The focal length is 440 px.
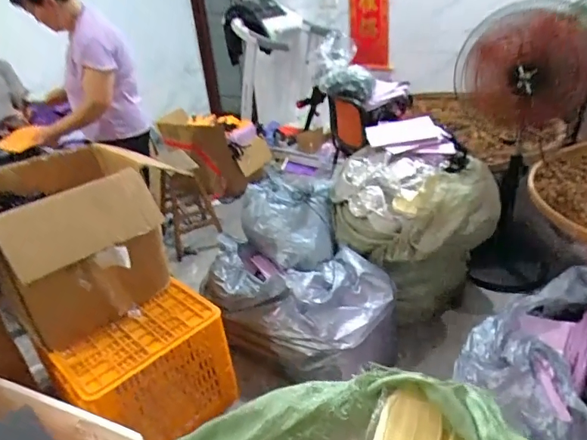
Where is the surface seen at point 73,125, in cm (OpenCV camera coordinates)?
(-97.1, -41.6, 194.7)

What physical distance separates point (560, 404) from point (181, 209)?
6.780 ft

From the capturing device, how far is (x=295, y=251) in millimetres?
1663

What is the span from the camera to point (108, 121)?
6.256 feet

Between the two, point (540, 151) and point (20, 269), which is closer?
point (20, 269)

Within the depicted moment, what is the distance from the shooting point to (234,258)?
1.723m

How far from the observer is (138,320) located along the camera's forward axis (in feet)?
4.531

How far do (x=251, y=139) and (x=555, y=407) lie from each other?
223.3cm

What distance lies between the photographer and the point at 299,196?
174.7 centimetres

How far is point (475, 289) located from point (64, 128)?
194.0cm

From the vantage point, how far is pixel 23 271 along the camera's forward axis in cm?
115.5

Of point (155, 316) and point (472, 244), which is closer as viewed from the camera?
point (155, 316)

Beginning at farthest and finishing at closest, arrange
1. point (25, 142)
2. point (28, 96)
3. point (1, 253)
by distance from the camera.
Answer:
point (28, 96), point (25, 142), point (1, 253)

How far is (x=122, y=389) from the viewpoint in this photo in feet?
4.091

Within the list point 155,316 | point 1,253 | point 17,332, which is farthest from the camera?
point 17,332

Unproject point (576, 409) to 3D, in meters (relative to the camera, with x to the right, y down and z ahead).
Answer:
(0.780, 0.523, 1.215)

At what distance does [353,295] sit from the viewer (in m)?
1.533

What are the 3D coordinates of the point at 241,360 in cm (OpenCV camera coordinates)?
(-19.0, 51.8, 161.9)

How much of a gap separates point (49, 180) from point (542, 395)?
5.576ft

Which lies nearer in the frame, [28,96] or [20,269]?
[20,269]

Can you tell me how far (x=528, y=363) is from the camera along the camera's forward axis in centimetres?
131.0

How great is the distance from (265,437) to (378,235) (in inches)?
39.34

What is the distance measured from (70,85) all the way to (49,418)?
133.6cm
